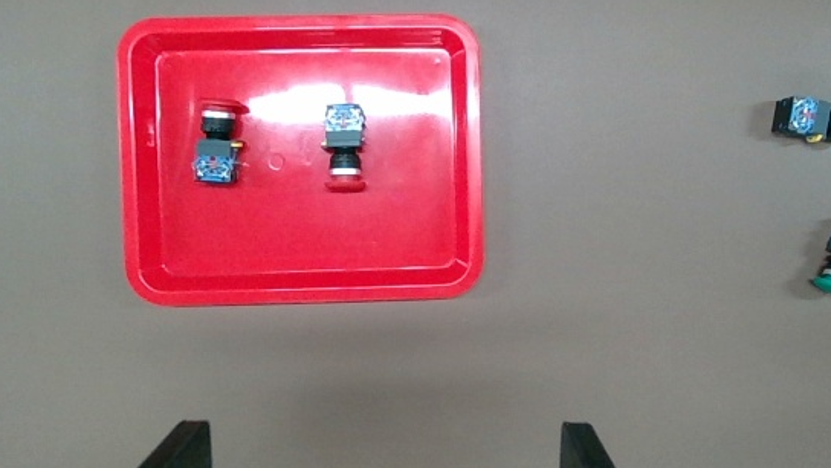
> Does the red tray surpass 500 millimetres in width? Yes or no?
no
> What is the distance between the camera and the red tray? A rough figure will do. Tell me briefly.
Roughly 573 millimetres.
